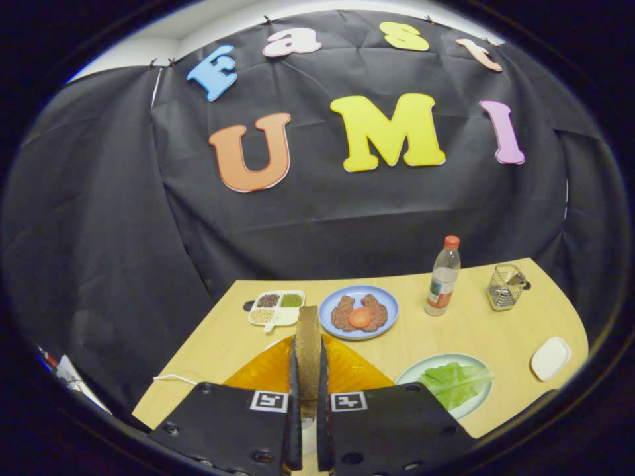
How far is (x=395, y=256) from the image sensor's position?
773 mm

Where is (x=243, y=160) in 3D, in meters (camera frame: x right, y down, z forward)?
(-0.277, -0.338, 0.722)

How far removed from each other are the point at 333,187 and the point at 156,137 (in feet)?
2.692

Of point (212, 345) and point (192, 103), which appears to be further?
point (192, 103)

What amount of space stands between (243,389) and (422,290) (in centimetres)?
63.1

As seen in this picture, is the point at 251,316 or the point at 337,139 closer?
the point at 251,316

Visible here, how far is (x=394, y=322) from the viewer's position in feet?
1.578

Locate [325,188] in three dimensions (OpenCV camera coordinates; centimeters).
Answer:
(2.9, -19.8, 73.2)

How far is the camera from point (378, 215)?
0.729m

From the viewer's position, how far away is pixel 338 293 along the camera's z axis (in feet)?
1.977

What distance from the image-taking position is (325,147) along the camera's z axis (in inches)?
26.71

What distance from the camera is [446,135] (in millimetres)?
561

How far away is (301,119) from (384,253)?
2.114 feet

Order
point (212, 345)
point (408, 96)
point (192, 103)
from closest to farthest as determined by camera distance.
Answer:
1. point (212, 345)
2. point (408, 96)
3. point (192, 103)

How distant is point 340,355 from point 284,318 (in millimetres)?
477

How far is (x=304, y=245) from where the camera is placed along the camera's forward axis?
81.1 centimetres

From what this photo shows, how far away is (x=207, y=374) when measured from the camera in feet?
1.143

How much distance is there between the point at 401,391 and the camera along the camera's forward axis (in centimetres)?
6.0

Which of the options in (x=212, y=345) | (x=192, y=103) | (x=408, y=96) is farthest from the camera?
(x=192, y=103)

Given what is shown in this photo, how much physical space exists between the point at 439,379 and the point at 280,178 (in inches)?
32.14

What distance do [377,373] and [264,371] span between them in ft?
0.191

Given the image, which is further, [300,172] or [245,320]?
[300,172]

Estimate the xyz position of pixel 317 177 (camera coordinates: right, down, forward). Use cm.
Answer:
(-0.1, -24.4, 72.2)
